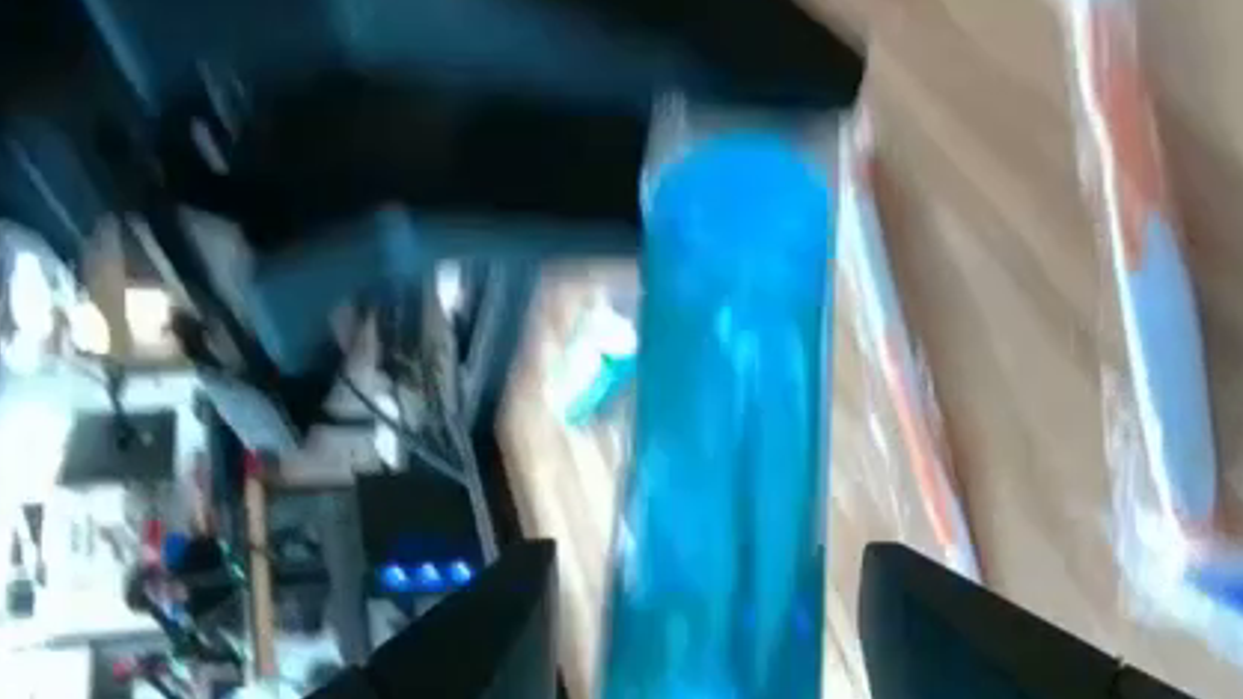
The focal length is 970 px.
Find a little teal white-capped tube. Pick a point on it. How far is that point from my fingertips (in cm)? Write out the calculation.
Where the fingertips would meet: pixel (731, 590), depth ≈ 11.0 cm
Little teal white-capped tube: pixel (712, 655), depth ≈ 8.4 cm
Forward = object depth - fingertip depth = 8.4 - 11.0 = -2.6 cm
Right of the fingertips ≈ -0.4 cm
Down from the fingertips ≈ 0.1 cm
Distance = √(forward² + right² + down²) = √((-2.6)² + (-0.4)² + 0.1²) = 2.6 cm
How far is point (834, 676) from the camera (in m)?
0.308
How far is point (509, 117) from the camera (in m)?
0.136
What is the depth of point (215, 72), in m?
0.100
